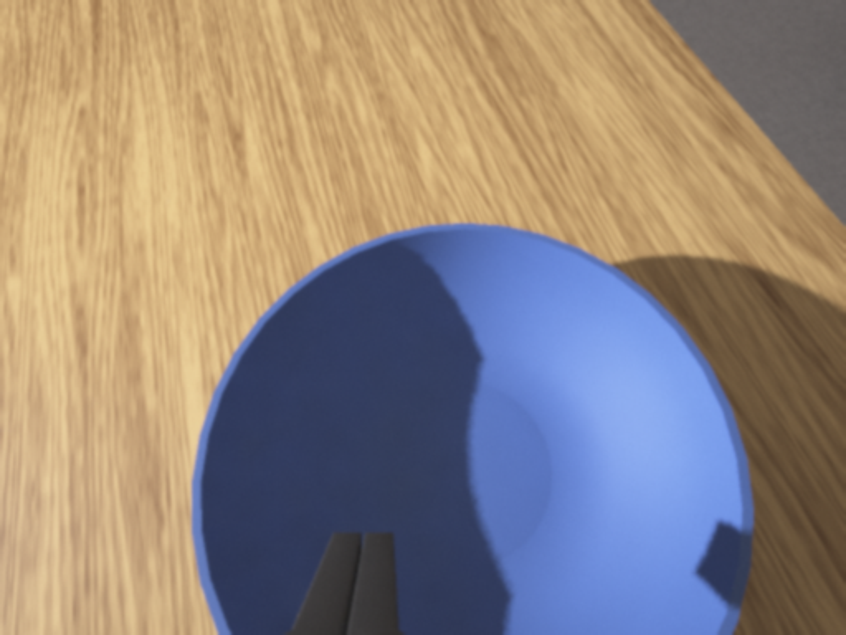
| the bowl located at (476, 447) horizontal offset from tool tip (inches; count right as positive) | +1.4 |
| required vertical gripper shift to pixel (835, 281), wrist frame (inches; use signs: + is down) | -2.4 |
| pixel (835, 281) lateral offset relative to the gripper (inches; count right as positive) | +7.8 |
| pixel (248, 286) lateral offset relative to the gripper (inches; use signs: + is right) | -2.7 |
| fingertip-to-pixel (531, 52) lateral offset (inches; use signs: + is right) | +3.3 |
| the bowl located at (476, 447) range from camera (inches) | 7.7 |
